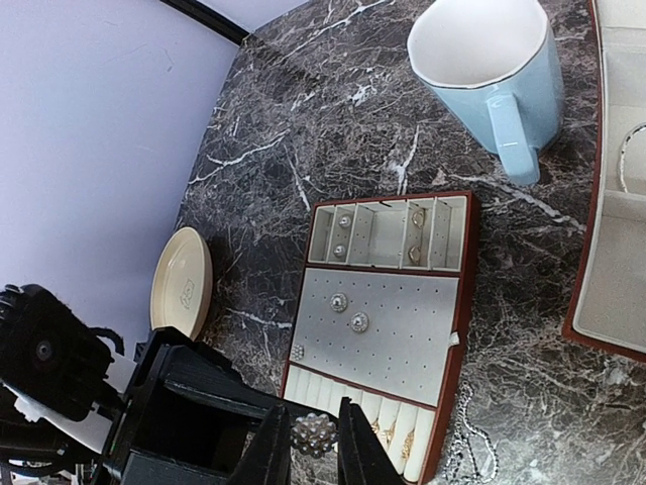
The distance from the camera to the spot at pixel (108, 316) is 593 millimetres.
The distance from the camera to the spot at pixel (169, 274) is 568 millimetres.
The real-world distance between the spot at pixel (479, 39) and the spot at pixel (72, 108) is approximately 648 millimetres.
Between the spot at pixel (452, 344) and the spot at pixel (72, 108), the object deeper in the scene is the spot at pixel (72, 108).
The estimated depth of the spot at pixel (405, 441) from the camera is 207 millimetres.
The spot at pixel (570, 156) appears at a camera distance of 192 millimetres.
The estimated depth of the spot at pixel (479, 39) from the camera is 174 millimetres.
